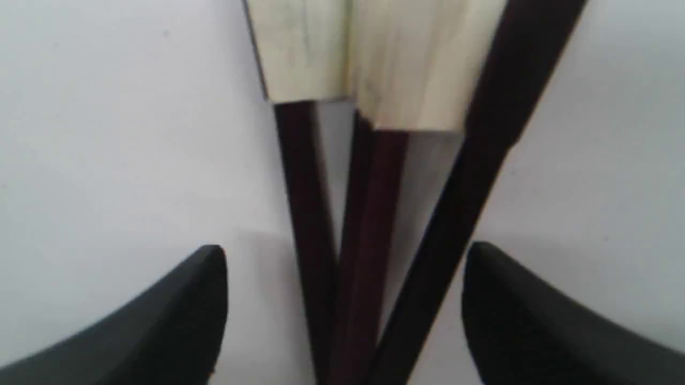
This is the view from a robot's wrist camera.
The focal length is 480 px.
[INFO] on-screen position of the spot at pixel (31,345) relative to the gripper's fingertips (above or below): below
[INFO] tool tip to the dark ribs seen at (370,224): 2 centimeters
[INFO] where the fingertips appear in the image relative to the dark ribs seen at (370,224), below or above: below
